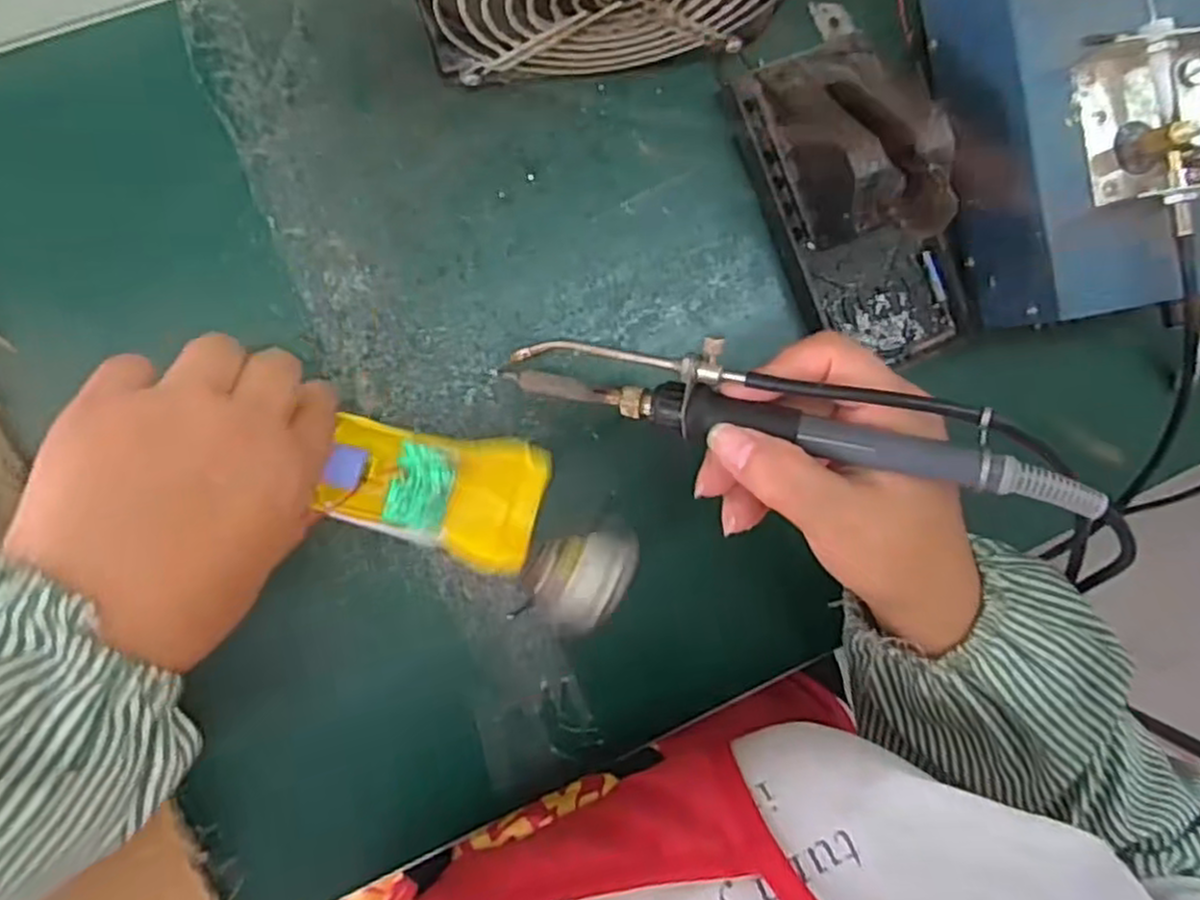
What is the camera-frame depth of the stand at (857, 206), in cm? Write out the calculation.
Opposite edges: (811, 2), (940, 346)
True span across the view ≈ 16.7 cm
Span in the image = √((940 − 811)² + (346 − 2)²) = 367 px
Focal length ≈ 760 px
Depth = focal length × true span ÷ span in the image = 760 × 16.7 ÷ 367 = 34.6 cm
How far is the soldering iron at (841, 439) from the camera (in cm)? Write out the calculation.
Opposite edges: (510, 374), (1105, 496)
True span across the view ≈ 20.6 cm
Span in the image = √((1105 − 510)² + (496 − 374)²) = 607 px
Depth = focal length × true span ÷ span in the image = 760 × 20.6 ÷ 607 = 25.8 cm
